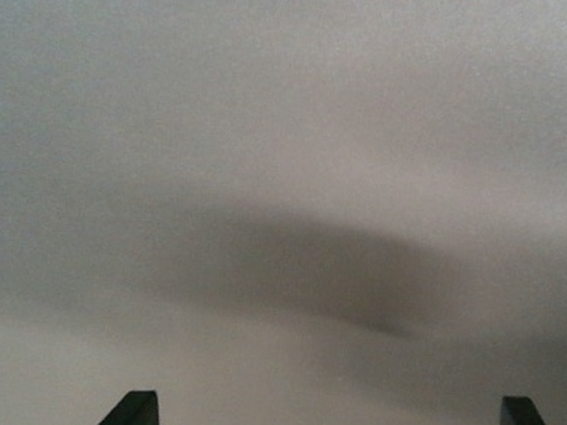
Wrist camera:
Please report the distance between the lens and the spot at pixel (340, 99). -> 17.8 centimeters.
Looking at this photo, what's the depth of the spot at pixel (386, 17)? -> 16.6 centimeters.
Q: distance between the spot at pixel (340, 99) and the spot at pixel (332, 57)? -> 1.3 centimeters.
